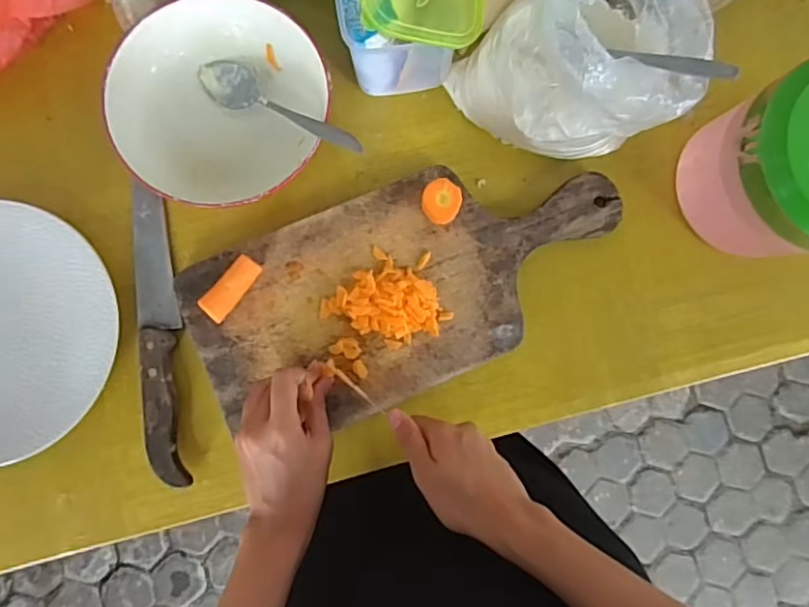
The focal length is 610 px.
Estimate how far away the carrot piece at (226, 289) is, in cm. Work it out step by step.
Edges: (255, 261), (206, 316)
Real size across the line of sight ≈ 5.9 cm
Size in pixels = √((255 − 206)² + (316 − 261)²) = 74 px
Depth = focal length × real size ÷ size in pixels = 610 × 5.9 ÷ 74 = 48.6 cm
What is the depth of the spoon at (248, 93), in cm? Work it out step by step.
Edges: (201, 85), (357, 138)
Real size across the line of sight ≈ 13.4 cm
Size in pixels = √((357 − 201)² + (138 − 85)²) = 165 px
Depth = focal length × real size ÷ size in pixels = 610 × 13.4 ÷ 165 = 49.5 cm
